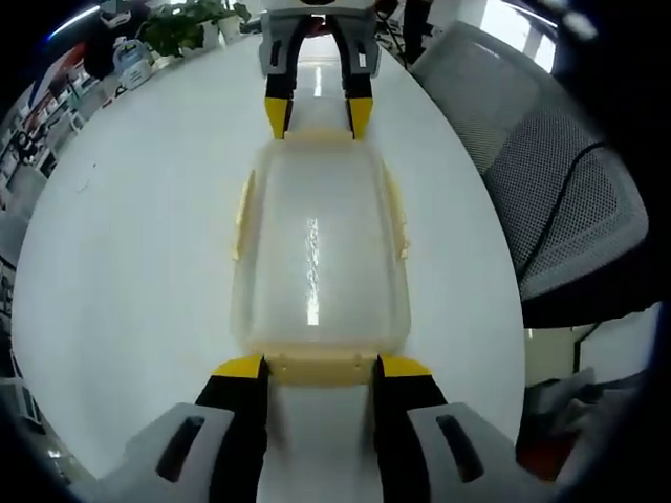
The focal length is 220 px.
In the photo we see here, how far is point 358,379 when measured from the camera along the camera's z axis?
10.8cm

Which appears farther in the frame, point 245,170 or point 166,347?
point 245,170

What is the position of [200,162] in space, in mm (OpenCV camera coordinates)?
(-132, -92, 183)

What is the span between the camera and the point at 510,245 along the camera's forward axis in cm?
16.7

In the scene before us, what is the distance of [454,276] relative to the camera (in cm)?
14.4

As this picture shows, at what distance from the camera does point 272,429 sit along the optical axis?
3.99 inches

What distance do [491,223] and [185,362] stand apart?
10.69 inches

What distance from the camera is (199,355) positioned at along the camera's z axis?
11.7 cm

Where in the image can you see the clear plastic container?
(314,246)

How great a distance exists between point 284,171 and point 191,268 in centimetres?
10.5

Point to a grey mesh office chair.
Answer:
(567,189)

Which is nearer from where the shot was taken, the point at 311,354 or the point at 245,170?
the point at 311,354

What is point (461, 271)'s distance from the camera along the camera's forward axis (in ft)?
0.478

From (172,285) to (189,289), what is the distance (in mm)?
18

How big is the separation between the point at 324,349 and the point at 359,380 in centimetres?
2.7

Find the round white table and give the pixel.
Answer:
(114, 240)

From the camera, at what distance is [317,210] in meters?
0.152

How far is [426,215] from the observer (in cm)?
16.3

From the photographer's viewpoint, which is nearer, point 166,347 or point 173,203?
point 166,347

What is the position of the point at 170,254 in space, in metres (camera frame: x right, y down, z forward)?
(-0.129, 0.000, 0.145)
